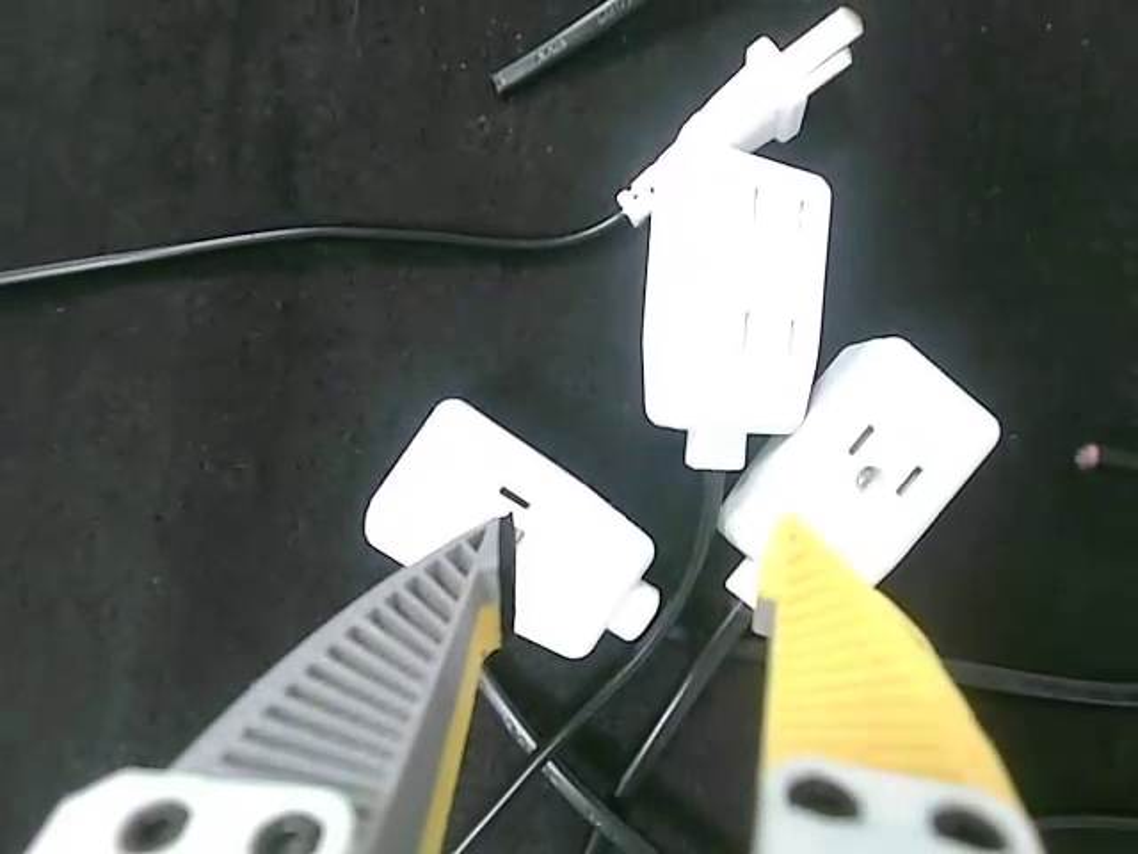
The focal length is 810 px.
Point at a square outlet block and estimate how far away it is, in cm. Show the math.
Location: (881, 463)
Opposite edges: (785, 440), (913, 545)
Span in pixels = √((913 − 785)² + (545 − 440)²) = 166 px
Actual span ≈ 3.0 cm
Distance from the camera = focal length × actual span ÷ span in pixels = 810 × 3.0 ÷ 166 = 14.6 cm
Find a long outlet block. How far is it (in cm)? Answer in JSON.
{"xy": [738, 312], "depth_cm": 14.2}
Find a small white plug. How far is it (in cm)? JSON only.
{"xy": [765, 91], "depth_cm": 14.6}
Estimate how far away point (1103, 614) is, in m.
0.170
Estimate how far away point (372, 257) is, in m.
0.161
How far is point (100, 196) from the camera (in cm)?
15.9
